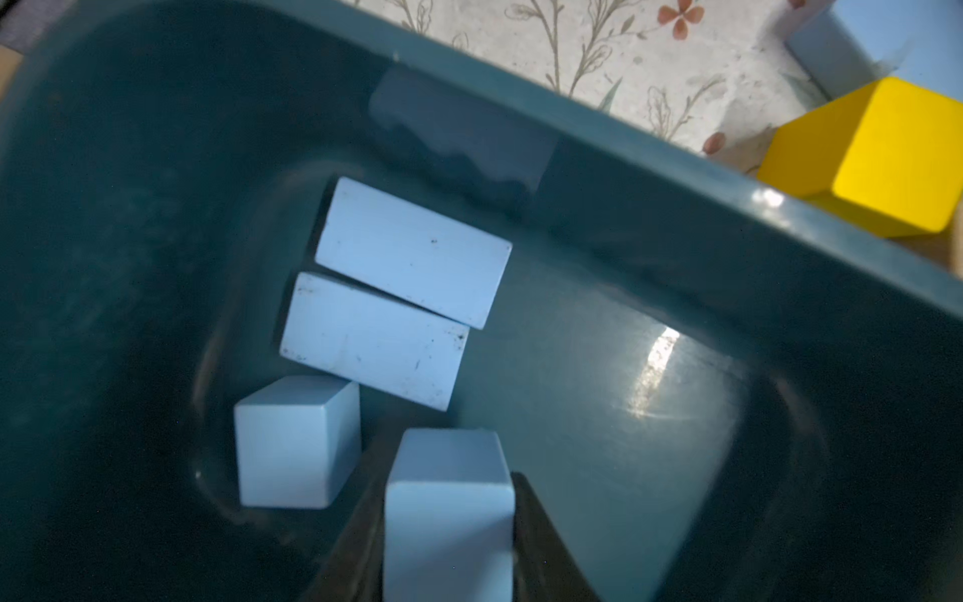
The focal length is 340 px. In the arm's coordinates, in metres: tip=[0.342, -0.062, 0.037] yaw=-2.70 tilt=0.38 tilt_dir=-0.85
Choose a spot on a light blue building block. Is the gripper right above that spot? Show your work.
Light blue building block: pixel (850, 34)
Going straight down, the gripper lands at: (458, 488)
Error right in the image ~ 0.113 m
Error up in the image ~ 0.120 m
Image right, in the arm's axes = (cos(yaw), sin(yaw)) = (cos(-2.70), sin(-2.70)) = (-0.904, -0.427)
Image up, in the arm's axes = (-sin(yaw), cos(yaw)) = (0.427, -0.904)
Move = error right * image right + error up * image up = 0.113 * (-0.904, -0.427) + 0.120 * (0.427, -0.904) = (-0.051, -0.157) m
Target = tip + move = (0.342, -0.062) + (-0.051, -0.157) = (0.291, -0.219) m
Length of the move = sqrt((-0.051)**2 + (-0.157)**2) = 0.165 m
Lined up (within 0.02 m)? 0.165 >= 0.02, so no
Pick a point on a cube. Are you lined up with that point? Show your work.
Cube: pixel (449, 496)
Going straight down, the gripper lands at: (458, 488)
Error right in the image ~ 0.000 m
Error up in the image ~ 0.012 m (measured parallel to the ground, though from here the point appears below the landing spot)
Image right, in the arm's axes = (cos(yaw), sin(yaw)) = (cos(-2.70), sin(-2.70)) = (-0.904, -0.427)
Image up, in the arm's axes = (-sin(yaw), cos(yaw)) = (0.427, -0.904)
Move = error right * image right + error up * image up = 0.000 * (-0.904, -0.427) + 0.012 * (0.427, -0.904) = (0.005, -0.011) m
Target = tip + move = (0.342, -0.062) + (0.005, -0.011) = (0.347, -0.073) m
Length of the move = sqrt(0.005**2 + (-0.011)**2) = 0.012 m
Lined up (within 0.02 m)? 0.012 < 0.02, so yes
